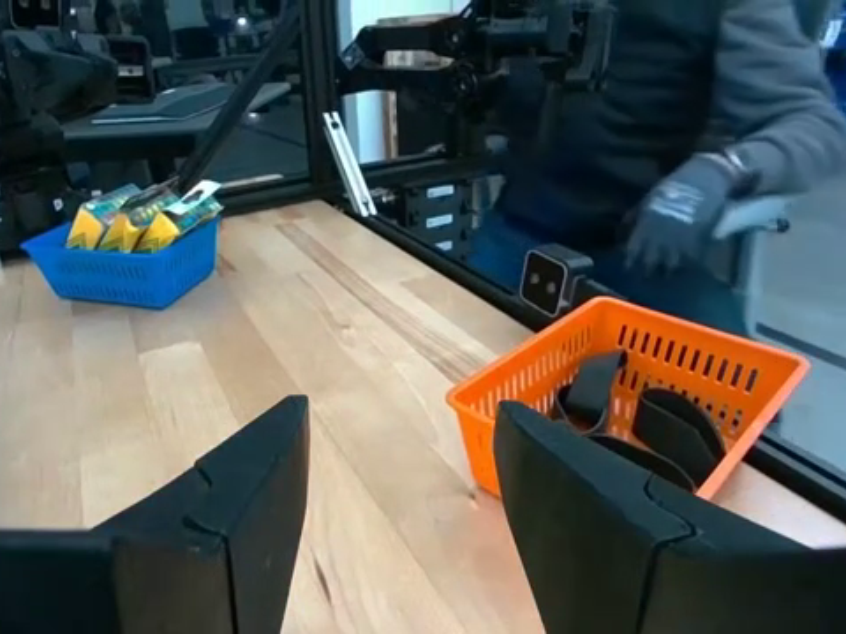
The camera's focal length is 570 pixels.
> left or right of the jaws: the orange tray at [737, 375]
right
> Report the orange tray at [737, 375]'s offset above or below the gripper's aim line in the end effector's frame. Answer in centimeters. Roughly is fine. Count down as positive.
8
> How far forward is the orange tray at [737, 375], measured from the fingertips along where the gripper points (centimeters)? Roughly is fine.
20
